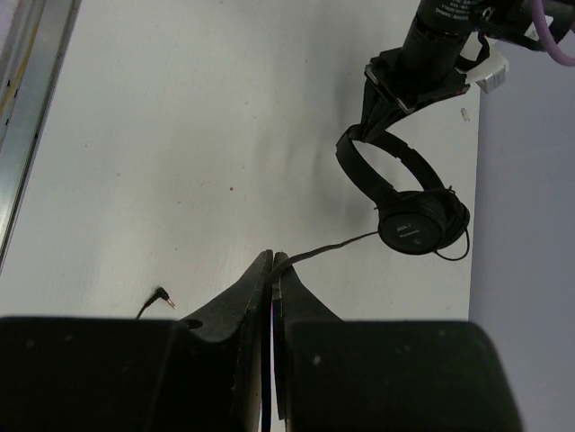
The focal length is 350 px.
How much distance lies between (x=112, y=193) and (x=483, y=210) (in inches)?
25.80

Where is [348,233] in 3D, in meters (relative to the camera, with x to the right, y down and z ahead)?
(0.087, 0.017, 0.507)

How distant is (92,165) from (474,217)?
67.1 cm

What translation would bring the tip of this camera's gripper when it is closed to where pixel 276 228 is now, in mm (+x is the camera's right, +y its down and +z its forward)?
(-8, -8, 293)

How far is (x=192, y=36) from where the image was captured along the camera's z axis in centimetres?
40.2

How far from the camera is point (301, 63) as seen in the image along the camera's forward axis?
0.486 meters

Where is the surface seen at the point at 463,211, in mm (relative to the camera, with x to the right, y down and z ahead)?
(198, -12, 395)

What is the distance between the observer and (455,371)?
0.031 meters

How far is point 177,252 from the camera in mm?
375

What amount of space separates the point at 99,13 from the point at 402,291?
53.3 centimetres

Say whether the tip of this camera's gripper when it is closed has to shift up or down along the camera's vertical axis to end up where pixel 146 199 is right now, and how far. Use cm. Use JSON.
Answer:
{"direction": "up", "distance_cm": 3.9}

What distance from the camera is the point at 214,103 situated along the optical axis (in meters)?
0.411

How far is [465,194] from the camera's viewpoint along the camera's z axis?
0.679 m

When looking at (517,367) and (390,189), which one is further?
(517,367)

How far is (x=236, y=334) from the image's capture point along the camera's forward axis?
2.46 inches

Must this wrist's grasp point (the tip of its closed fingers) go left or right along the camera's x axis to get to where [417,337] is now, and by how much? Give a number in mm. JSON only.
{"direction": "right", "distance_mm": 18}

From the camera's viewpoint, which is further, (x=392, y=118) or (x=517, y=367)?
(x=517, y=367)

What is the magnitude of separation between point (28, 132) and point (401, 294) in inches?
20.43

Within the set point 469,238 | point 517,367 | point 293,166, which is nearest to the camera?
point 293,166

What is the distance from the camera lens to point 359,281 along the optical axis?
51.3cm

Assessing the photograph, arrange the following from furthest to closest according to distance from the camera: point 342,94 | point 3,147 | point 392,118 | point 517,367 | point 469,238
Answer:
point 469,238, point 517,367, point 342,94, point 392,118, point 3,147

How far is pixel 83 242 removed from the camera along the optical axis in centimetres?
32.8

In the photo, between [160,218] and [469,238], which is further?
[469,238]

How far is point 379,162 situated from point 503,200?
289 millimetres

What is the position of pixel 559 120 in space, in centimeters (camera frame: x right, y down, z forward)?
(47.7, -17.7, 61.0)

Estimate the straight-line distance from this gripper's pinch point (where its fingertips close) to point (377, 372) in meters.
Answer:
0.120

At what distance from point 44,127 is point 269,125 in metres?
0.241
